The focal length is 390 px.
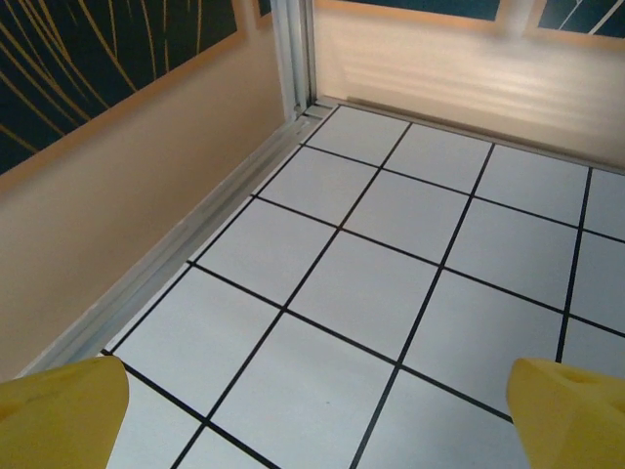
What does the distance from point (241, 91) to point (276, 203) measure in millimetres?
164

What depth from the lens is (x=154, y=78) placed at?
0.359 meters

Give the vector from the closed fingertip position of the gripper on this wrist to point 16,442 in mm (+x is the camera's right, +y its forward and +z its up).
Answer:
(-48, -33, 1)

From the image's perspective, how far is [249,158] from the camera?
0.463m

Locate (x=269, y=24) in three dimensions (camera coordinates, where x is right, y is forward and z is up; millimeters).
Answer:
(-51, 472, 261)

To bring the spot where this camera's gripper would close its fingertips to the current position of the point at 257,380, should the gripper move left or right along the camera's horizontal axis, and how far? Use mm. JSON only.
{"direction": "left", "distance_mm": 40}

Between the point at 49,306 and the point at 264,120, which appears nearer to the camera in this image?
the point at 49,306

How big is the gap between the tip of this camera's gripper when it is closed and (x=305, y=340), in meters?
0.209

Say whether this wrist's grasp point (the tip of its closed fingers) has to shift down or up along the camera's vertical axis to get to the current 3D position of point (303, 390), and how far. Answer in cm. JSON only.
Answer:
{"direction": "down", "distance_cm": 7.5}

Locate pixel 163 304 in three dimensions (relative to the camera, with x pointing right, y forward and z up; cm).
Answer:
(-12.5, 32.7, -5.7)

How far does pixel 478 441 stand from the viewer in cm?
24.5

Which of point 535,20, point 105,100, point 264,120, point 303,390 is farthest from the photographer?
point 264,120

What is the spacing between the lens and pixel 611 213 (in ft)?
1.193

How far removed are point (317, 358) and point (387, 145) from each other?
0.271 m

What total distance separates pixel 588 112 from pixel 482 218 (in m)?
0.177

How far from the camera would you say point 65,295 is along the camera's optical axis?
1.113ft

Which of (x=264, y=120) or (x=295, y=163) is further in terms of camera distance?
(x=264, y=120)

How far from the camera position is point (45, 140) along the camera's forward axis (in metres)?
0.292

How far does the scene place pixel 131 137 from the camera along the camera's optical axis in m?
0.353

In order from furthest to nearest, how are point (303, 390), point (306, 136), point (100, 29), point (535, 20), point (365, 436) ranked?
point (306, 136) → point (535, 20) → point (100, 29) → point (303, 390) → point (365, 436)

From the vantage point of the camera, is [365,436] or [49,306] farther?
[49,306]

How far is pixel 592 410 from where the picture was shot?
0.224ft

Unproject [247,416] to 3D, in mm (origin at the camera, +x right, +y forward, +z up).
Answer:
(-43, 263, -123)

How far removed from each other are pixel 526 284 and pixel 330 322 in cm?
16.7

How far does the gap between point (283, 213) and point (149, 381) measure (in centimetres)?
19.2

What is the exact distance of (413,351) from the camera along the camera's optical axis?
0.287 m

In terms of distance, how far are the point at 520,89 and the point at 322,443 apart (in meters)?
0.413
